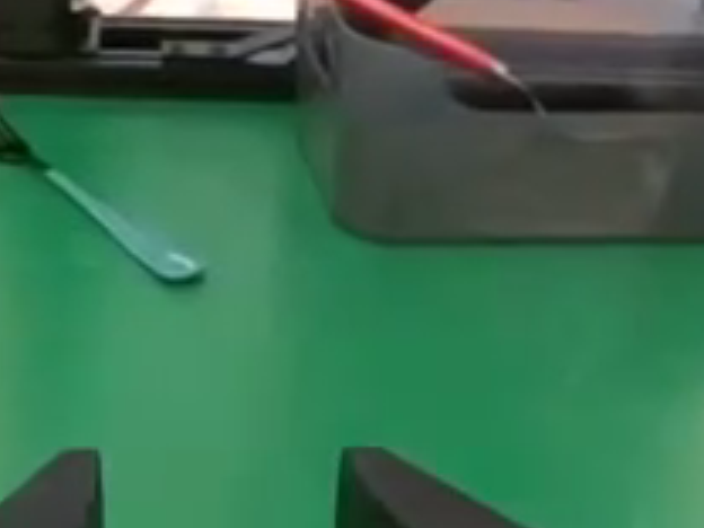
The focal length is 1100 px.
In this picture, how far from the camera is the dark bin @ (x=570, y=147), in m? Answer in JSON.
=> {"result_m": 0.436}
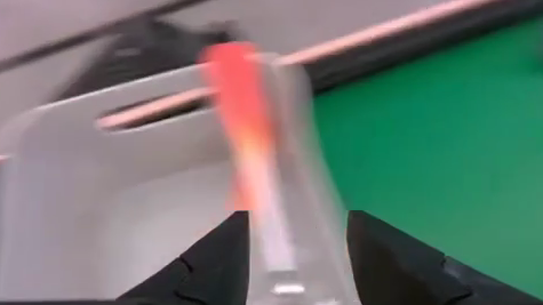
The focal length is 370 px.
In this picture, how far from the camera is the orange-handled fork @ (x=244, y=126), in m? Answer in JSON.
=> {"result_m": 0.179}
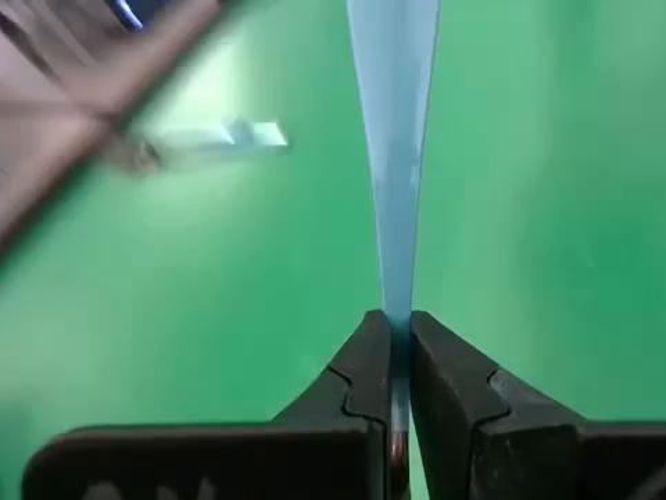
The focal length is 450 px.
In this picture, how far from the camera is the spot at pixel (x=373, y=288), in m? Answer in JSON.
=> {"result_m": 0.262}
